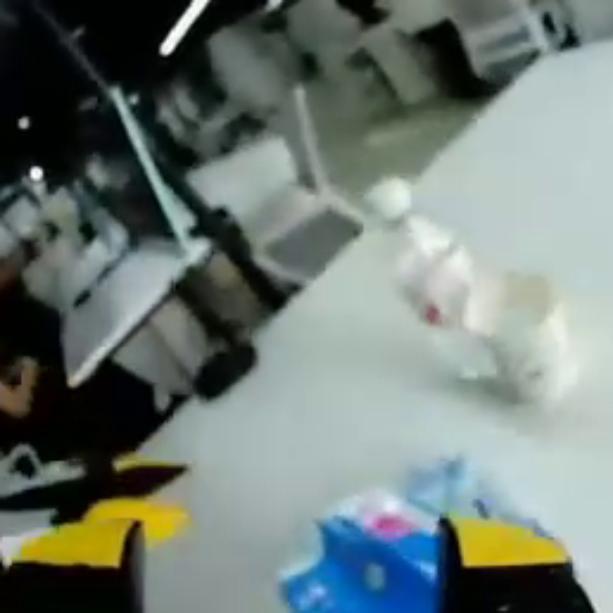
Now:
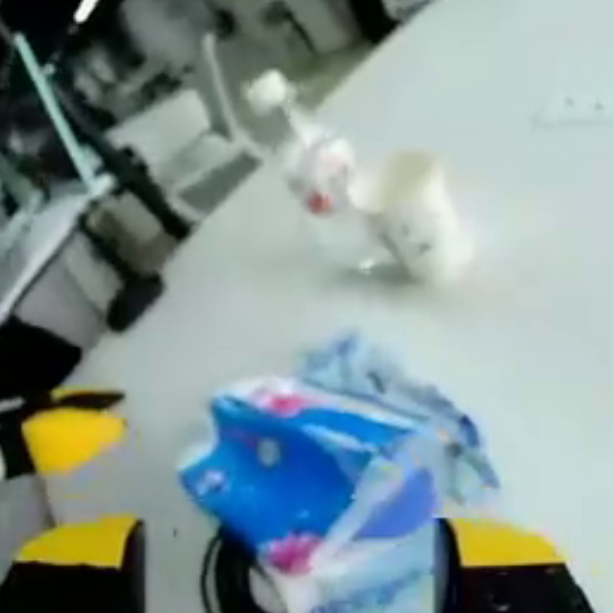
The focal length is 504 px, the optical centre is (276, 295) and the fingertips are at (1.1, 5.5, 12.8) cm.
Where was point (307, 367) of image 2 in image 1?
[412, 485]
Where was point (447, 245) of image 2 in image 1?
[558, 370]
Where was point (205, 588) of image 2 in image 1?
out of view
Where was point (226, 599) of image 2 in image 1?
out of view
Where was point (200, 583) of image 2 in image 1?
out of view
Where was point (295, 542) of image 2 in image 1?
out of view
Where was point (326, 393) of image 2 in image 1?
[430, 516]
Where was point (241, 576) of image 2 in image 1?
out of view
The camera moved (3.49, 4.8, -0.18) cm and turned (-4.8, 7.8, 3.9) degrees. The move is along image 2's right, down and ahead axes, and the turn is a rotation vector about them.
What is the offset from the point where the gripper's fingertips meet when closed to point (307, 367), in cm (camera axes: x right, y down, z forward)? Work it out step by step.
Match in image 1: (412, 485)
Lens distortion: too large to triangulate
Depth ≈ 33.8 cm
Right of the camera = (x - centre x) · depth / focal length = (307 - 276) · 33.8 / 504 = 2.1 cm
Down from the camera = (y - centre y) · depth / focal length = (367 - 295) · 33.8 / 504 = 4.8 cm
From the fingertips = (right, down, depth) - fingertips = (2.1, 4.8, 33.8) - (1.1, 5.5, 12.8) = (1.0, -0.7, 21.0) cm
Is that point where the fingertips would close? no
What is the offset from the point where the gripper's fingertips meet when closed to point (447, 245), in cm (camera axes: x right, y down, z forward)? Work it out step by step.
Match in image 1: (558, 370)
Lens distortion: too large to triangulate
Depth ≈ 33.8 cm
Right of the camera ≈ 12.0 cm
Down from the camera ≈ -3.4 cm
From the fingertips = (right, down, depth) - fingertips = (12.0, -3.4, 33.8) - (1.1, 5.5, 12.8) = (10.9, -8.9, 21.0) cm
Is that point where the fingertips would close? no
